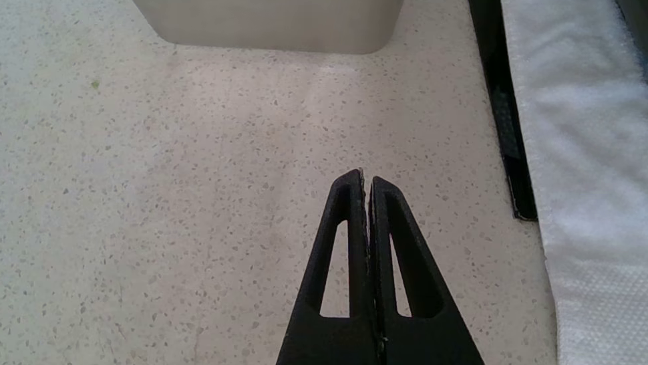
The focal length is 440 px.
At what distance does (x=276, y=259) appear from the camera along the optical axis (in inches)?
11.50

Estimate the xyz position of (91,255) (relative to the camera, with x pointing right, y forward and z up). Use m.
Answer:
(-0.161, 0.295, -0.051)

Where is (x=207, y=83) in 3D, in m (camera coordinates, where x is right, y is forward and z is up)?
(-0.097, 0.366, 0.082)

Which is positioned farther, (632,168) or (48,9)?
(48,9)

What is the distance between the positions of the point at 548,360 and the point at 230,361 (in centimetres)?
19.6

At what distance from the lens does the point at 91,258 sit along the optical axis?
11.58 inches

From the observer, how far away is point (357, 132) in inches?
13.43

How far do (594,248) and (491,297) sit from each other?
0.255ft

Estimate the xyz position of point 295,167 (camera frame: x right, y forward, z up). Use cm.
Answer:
(-2.1, 32.6, 1.1)

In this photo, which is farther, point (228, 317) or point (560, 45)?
point (560, 45)

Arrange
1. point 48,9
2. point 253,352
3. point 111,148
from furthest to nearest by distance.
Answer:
point 48,9
point 111,148
point 253,352

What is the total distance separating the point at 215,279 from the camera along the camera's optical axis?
0.29 metres

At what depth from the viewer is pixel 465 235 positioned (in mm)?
299

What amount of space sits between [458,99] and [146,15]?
0.850ft

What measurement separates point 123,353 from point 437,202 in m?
0.23

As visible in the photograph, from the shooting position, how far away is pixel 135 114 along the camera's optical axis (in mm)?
352

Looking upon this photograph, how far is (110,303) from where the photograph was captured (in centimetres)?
27.9

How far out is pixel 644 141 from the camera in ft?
1.04

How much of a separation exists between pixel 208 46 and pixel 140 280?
212 millimetres

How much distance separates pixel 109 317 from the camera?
27.5 cm

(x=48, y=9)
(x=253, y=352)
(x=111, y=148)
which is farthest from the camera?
(x=48, y=9)

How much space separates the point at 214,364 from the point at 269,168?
142 mm
